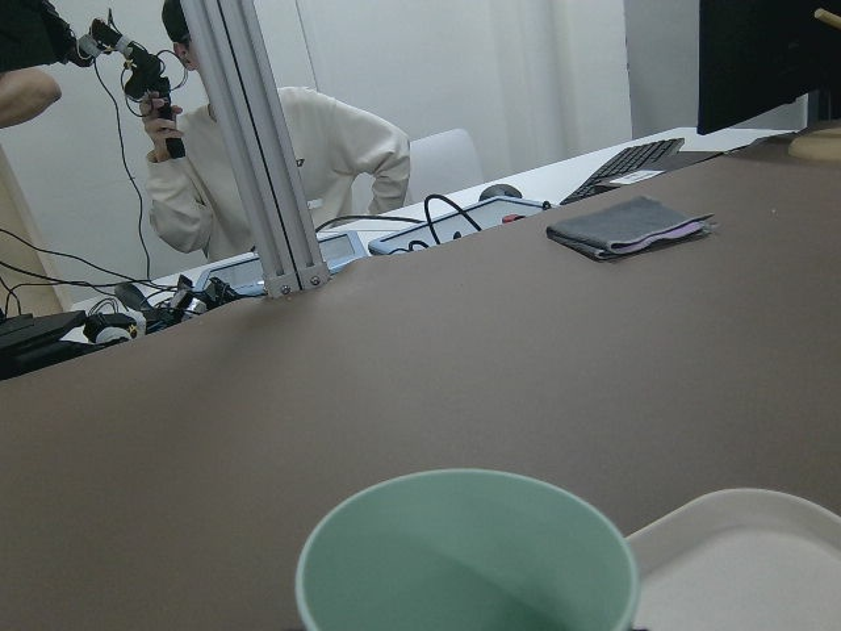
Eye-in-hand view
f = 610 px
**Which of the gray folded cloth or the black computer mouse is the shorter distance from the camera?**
The gray folded cloth.

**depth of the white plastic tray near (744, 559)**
Roughly 9.5 inches.

